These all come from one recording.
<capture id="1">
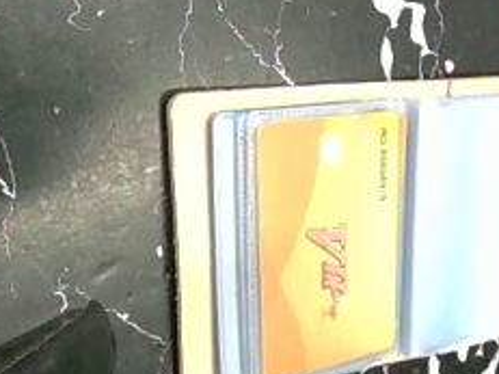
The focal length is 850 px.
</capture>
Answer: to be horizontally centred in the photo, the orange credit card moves left.
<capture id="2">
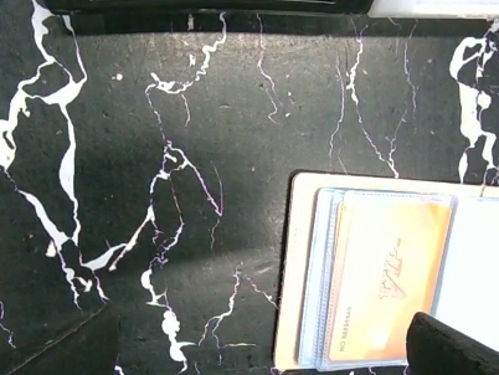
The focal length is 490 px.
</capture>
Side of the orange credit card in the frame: right.
